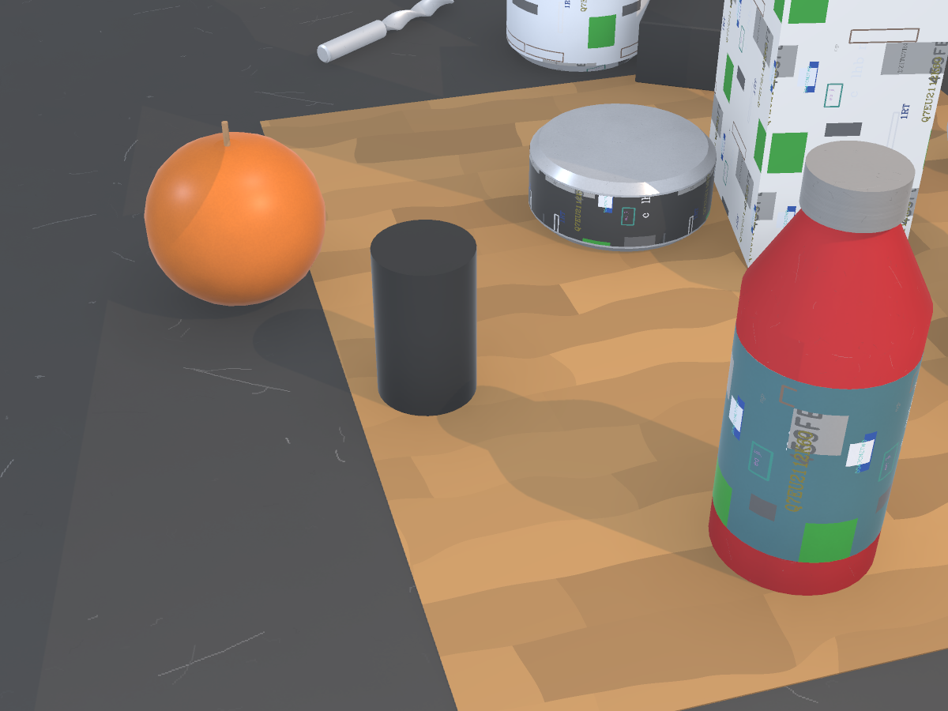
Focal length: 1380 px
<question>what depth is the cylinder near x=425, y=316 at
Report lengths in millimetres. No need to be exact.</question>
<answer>496 mm</answer>
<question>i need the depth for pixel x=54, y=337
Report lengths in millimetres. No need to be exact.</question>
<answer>566 mm</answer>
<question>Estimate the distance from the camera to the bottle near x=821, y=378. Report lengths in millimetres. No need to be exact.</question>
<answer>397 mm</answer>
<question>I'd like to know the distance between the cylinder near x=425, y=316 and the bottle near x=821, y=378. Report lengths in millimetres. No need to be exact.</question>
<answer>155 mm</answer>
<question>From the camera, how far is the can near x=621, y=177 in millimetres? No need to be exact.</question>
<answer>600 mm</answer>
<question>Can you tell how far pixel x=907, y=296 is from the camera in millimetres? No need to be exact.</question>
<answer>392 mm</answer>
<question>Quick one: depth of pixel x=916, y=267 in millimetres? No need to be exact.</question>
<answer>398 mm</answer>
